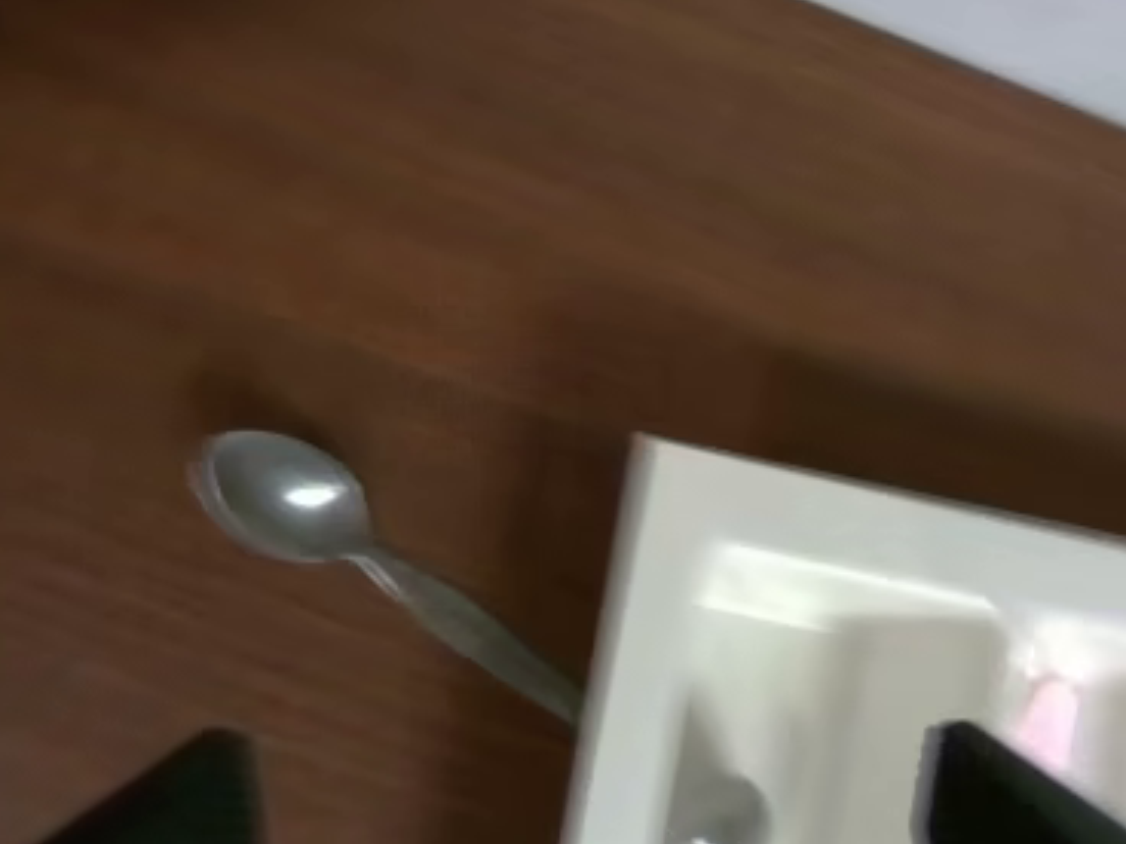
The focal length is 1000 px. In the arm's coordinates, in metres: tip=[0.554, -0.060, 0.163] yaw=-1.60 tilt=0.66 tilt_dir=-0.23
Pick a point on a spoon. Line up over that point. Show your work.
Spoon: pixel (276, 487)
Where the gripper would land: (490, 676)
Gap right in the image ~ -0.056 m
Gap up in the image ~ 0.047 m
Image right, in the arm's axes = (cos(yaw), sin(yaw)) = (cos(-1.60), sin(-1.60)) = (-0.029, -1.000)
Image up, in the arm's axes = (-sin(yaw), cos(yaw)) = (1.000, -0.029)
Move = gap right * image right + gap up * image up = -0.056 * (-0.029, -1.000) + 0.047 * (1.000, -0.029) = (0.049, 0.055) m
Goal = tip + move = (0.554, -0.060) + (0.049, 0.055) = (0.603, -0.005) m
Length of the move = sqrt(0.049**2 + 0.055**2) = 0.074 m
Lined up to begin with (within 0.02 m)? 0.074 >= 0.02, so no
